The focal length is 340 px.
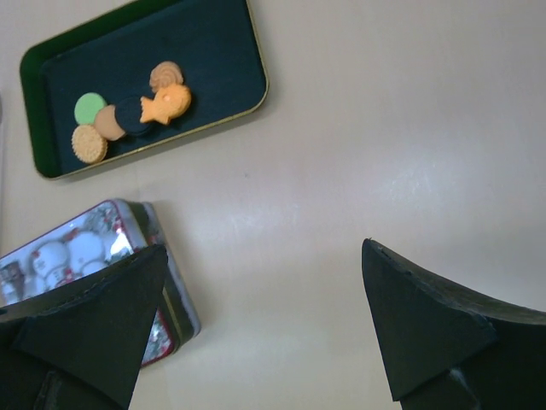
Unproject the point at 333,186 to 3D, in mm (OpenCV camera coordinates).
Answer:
(62, -22, 358)

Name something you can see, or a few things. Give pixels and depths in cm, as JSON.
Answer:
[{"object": "tray", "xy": [218, 50], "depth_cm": 39.8}, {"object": "cookies", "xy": [165, 104], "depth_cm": 38.7}]

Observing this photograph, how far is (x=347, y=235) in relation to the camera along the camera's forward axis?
35.1 centimetres

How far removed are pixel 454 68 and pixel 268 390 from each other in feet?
1.268

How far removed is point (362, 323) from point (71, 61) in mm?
488

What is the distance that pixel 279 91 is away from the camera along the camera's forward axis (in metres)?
0.380

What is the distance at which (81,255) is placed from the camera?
13.43 inches

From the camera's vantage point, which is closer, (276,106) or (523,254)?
(523,254)

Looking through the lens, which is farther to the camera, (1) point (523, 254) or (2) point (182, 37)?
(2) point (182, 37)

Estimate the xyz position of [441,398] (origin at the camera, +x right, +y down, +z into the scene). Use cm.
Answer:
(4.0, 4.6, 8.0)

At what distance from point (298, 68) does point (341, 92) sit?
0.188ft

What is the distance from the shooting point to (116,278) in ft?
0.339

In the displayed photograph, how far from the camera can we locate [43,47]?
440mm

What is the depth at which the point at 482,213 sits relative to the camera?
32.5 centimetres

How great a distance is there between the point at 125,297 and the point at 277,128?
29.7 cm

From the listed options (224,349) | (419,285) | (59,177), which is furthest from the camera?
(59,177)

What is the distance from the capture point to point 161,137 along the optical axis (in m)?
0.405

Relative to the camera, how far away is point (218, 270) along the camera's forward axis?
14.90 inches
